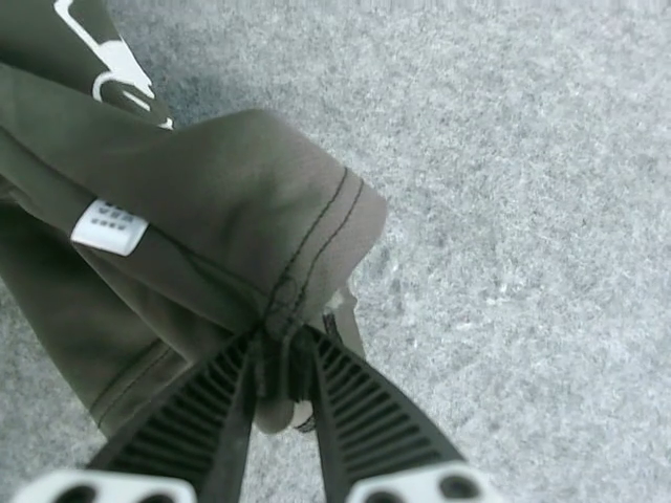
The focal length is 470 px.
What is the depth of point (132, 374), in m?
0.185
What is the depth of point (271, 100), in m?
0.245
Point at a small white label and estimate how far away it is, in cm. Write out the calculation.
Location: (107, 227)
Opposite edges: (79, 217), (137, 243)
Size in pixels = √((137 − 79)² + (243 − 217)²) = 64 px
Real size ≈ 1.9 cm
Distance = focal length × real size / size in pixels = 470 × 1.9 / 64 = 14.0 cm
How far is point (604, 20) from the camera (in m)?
0.273
